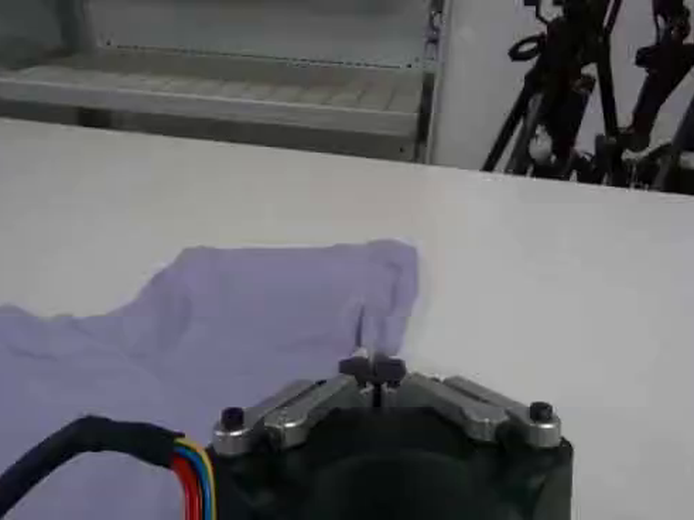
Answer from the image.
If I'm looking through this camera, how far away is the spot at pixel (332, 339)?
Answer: Approx. 24.2 centimeters.
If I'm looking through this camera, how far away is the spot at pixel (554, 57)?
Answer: Approx. 79.0 centimeters.
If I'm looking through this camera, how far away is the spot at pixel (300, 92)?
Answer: Approx. 92.3 centimeters.
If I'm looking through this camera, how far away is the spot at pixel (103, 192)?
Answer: Approx. 38.0 centimeters.
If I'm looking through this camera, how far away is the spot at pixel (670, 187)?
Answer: Approx. 87.7 centimeters.
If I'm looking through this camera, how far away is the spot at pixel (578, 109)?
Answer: Approx. 76.1 centimeters.
